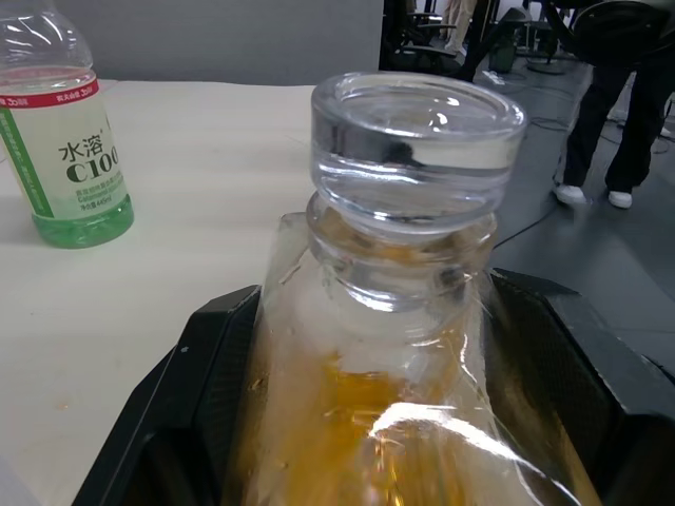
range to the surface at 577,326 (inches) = 2.7
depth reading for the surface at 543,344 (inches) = 2.9
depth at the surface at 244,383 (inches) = 3.0
